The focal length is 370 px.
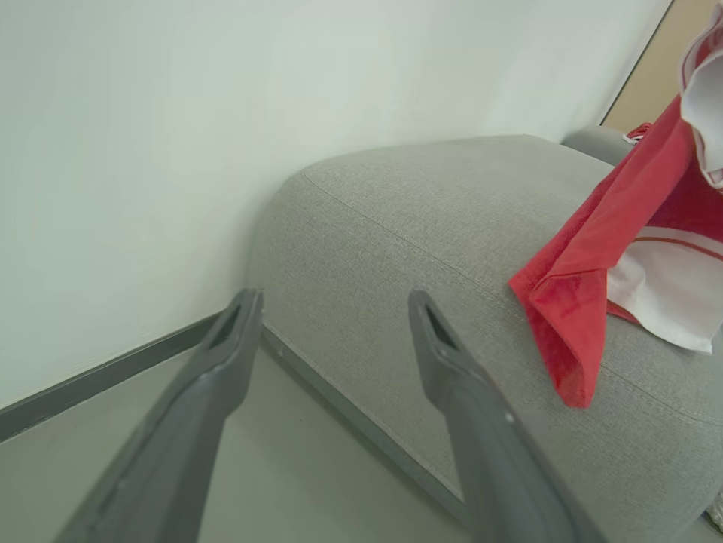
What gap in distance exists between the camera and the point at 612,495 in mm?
320

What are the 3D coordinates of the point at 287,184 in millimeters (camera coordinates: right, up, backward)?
(-97, 114, -478)

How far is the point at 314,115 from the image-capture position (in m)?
0.526

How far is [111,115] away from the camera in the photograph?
0.318 meters

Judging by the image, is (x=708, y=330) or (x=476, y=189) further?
(x=476, y=189)

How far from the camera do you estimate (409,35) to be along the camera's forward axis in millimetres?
585

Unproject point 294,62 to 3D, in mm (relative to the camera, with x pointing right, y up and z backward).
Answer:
(-82, 254, -446)

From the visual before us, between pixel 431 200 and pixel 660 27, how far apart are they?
118.68 inches

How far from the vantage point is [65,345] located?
40.4 cm

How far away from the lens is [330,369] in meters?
0.467

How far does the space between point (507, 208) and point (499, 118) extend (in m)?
0.778

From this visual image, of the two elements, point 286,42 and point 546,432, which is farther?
point 286,42

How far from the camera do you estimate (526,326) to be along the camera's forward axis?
0.346 metres

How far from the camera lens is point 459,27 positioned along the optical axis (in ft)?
2.230

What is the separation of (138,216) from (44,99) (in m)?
0.145

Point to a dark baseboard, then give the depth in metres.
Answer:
(37,408), 0.403 metres

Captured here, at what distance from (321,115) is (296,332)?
0.315 m

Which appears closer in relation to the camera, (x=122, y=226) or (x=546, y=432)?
(x=546, y=432)
